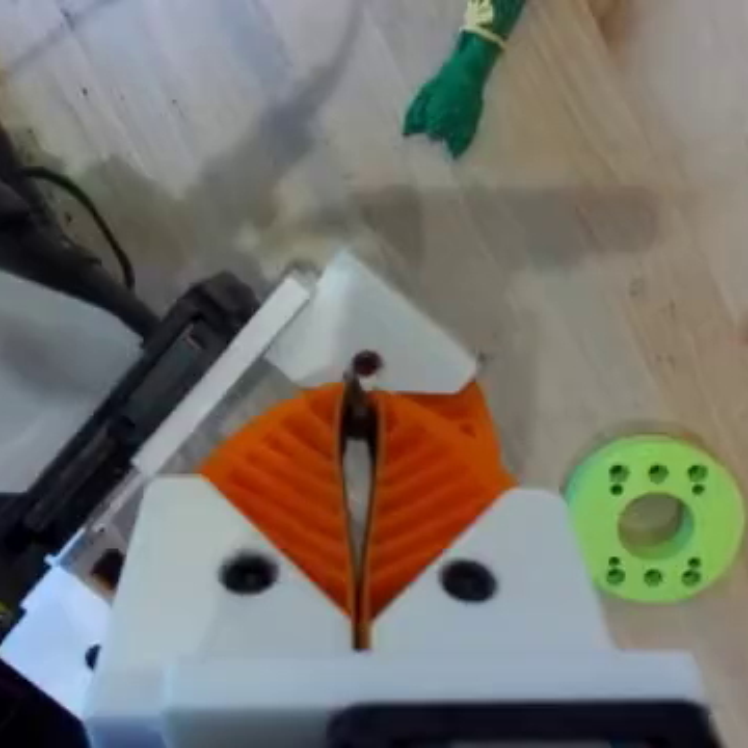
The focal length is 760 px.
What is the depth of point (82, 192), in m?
0.41
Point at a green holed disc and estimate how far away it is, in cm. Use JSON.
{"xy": [651, 491], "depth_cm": 38.9}
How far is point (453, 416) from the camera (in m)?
0.23
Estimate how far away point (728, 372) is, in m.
0.39
